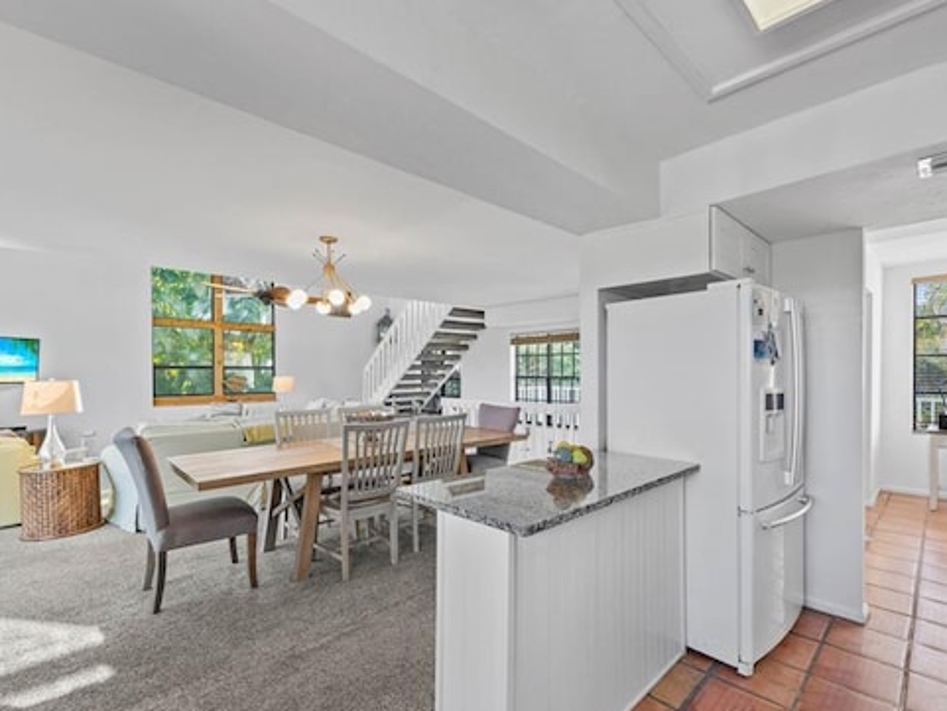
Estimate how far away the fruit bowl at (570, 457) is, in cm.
203.5
